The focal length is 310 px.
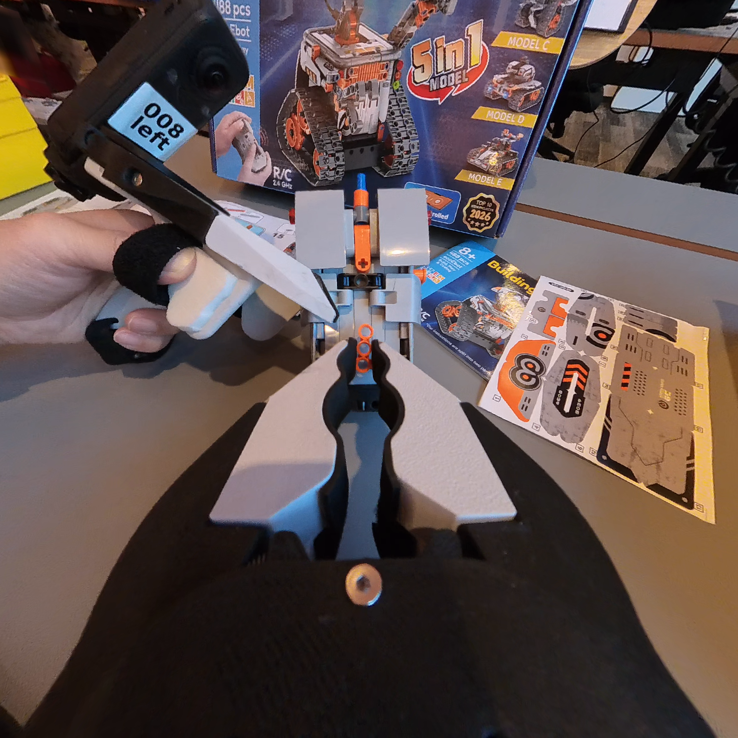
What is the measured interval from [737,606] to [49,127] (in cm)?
41.5

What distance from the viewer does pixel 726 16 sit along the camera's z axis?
37.90 inches

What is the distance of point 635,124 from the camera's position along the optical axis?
9.114 ft

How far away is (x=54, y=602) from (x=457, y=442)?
19.5 centimetres

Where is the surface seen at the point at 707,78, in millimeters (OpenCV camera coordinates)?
(1824, -1563, 1666)

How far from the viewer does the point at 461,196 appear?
276 mm

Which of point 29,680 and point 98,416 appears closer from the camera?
point 29,680

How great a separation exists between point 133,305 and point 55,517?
119 millimetres

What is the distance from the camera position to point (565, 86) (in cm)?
156.6

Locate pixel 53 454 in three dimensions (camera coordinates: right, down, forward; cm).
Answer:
(-18.3, 5.0, 18.0)

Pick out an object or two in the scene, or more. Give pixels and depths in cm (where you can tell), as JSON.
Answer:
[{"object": "blue toy box", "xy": [399, 100], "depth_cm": 26.0}, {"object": "small orange beam", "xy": [364, 348]}, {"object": "blue booklet", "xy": [471, 303], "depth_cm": 26.0}, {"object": "sticker sheet", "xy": [607, 383], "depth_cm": 21.5}, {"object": "grey bench", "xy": [120, 459], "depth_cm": 17.9}]

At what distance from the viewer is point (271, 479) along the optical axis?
7.2cm

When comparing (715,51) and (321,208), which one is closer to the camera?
(321,208)

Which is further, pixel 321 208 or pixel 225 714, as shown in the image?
pixel 321 208

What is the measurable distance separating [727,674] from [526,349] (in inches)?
7.00

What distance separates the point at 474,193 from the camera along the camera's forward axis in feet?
0.893

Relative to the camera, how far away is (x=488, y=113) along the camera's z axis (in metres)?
0.245

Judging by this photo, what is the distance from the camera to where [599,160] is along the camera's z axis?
2.272 meters
